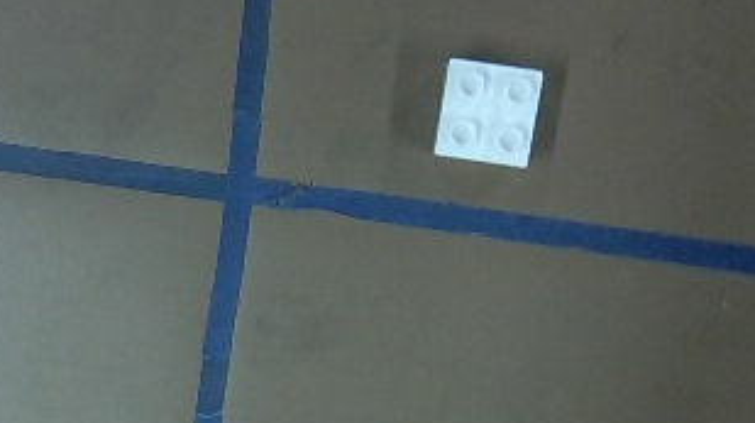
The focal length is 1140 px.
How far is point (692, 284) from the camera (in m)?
0.406
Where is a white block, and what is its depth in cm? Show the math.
Pixel: (487, 99)
Endpoints: (481, 159), (496, 65)
Span in pixels = √((496 - 481)² + (159 - 65)²) = 95 px
Actual span ≈ 3.1 cm
Depth = focal length · actual span / span in pixels = 1140 · 3.1 / 95 = 37.2 cm
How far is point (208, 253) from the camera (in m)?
0.413
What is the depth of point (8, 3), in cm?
39.8
